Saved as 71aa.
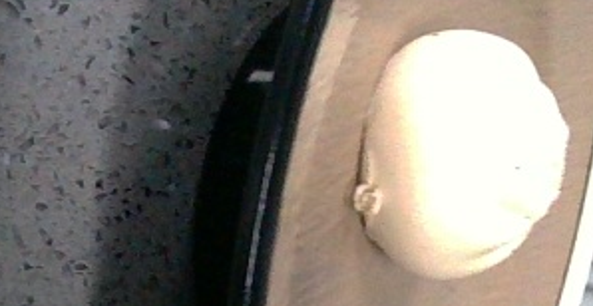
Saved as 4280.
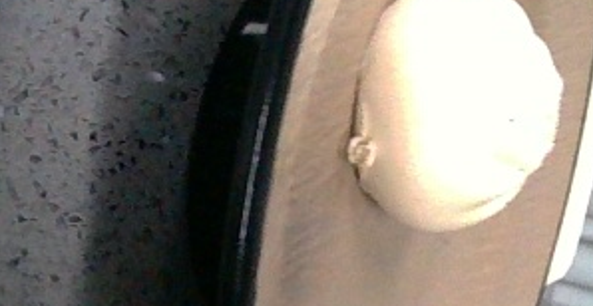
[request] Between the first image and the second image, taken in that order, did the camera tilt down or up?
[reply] down
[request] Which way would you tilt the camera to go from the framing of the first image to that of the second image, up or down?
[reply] down
